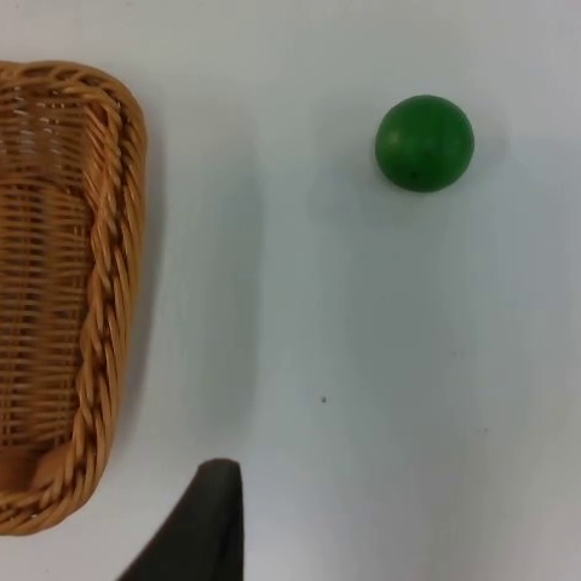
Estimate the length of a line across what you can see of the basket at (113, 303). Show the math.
Real size ≈ 19.6 cm
Edge pixels: (18, 63), (18, 535)
Size in pixels = 535 − 63 = 472 px
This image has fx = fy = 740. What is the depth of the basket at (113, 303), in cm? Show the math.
Distance from the camera = focal length × real size / size in pixels = 740 × 19.6 / 472 = 30.7 cm
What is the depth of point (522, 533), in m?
0.323
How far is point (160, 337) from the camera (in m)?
0.350
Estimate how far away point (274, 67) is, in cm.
38.0
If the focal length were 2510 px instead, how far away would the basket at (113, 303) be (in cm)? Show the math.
Distance from the camera = focal length × real size / size in pixels = 2510 × 19.6 / 472 = 104.2 cm
